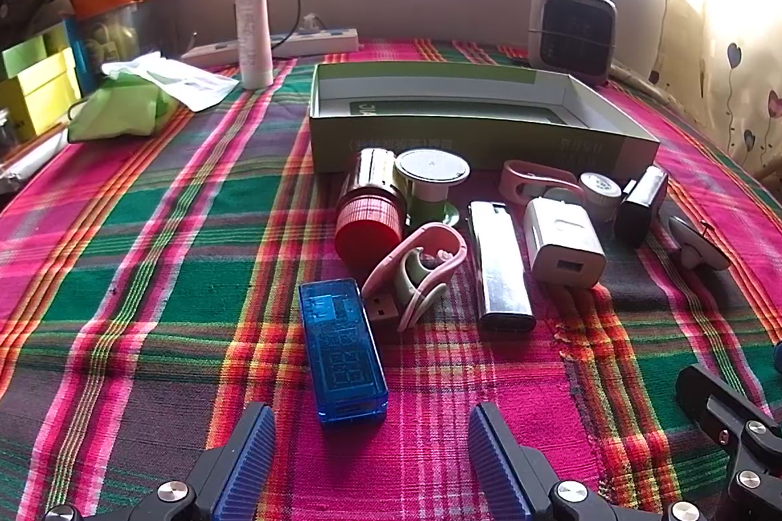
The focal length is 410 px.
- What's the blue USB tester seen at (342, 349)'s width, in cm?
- That'd be about 2.2 cm.
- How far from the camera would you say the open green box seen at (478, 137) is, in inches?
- Somewhere near 8.6 in.
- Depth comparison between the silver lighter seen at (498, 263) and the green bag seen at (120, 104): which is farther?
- The green bag is more distant.
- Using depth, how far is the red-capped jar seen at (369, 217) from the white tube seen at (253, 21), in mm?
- 311 mm or so.
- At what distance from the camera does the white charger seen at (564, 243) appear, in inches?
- 6.2 in.
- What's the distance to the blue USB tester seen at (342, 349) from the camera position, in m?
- Roughly 0.128 m from the viewpoint.
